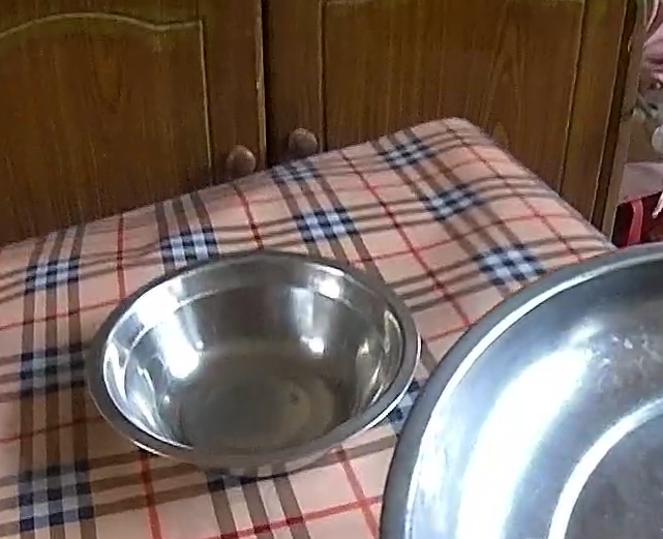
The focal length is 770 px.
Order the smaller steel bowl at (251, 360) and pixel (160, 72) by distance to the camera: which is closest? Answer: smaller steel bowl at (251, 360)
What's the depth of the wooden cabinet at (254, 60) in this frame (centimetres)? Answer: 69.4
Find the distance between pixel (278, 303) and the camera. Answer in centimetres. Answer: 45.5
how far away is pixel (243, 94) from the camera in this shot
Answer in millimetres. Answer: 709
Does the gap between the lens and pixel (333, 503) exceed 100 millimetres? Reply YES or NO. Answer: YES
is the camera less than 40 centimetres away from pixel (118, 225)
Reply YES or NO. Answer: NO
